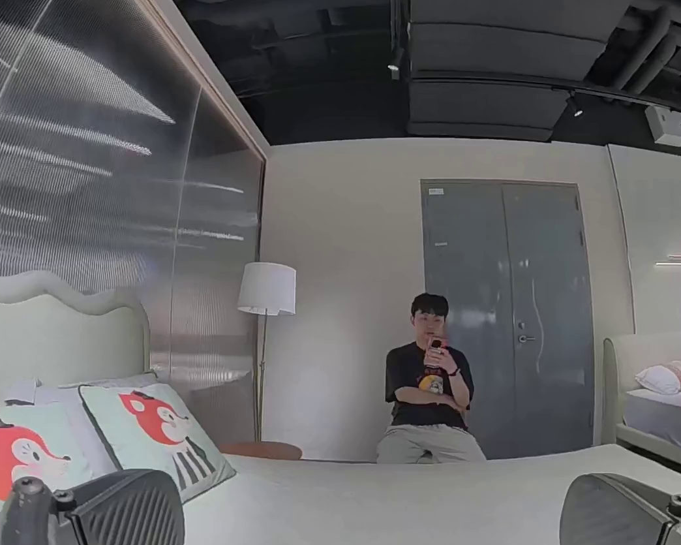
Operator: The spot at pixel x=555, y=387 is it farther from camera than the spot at pixel x=631, y=395?
Robot: yep
Operator: Which one is closer to the lens, the spot at pixel x=331, y=96 or the spot at pixel x=499, y=379, in this image? Tell me briefly.
Robot: It looks like the spot at pixel x=499, y=379 is nearer.
Operator: Tell me how far into the scene the spot at pixel x=62, y=429 sits, measured from the camera. Tell me briefly.
Robot: The camera is 0.62 m from the spot at pixel x=62, y=429.
Operator: What's the range from the camera to the spot at pixel x=203, y=202? Tell me briefly.
Robot: 2.24 m or so.
Operator: What's the range from the camera to the spot at pixel x=646, y=286? Tell me briefly.
Robot: It's 2.54 m away.
Operator: how far is the spot at pixel x=631, y=395 from the spot at pixel x=555, y=387 in real life
Tell me briefly.
Robot: Around 0.64 m, point to point.
Operator: How far off is the spot at pixel x=499, y=379 from the spot at pixel x=203, y=202? Tell me briefly.
Robot: Estimated: 2.51 m.
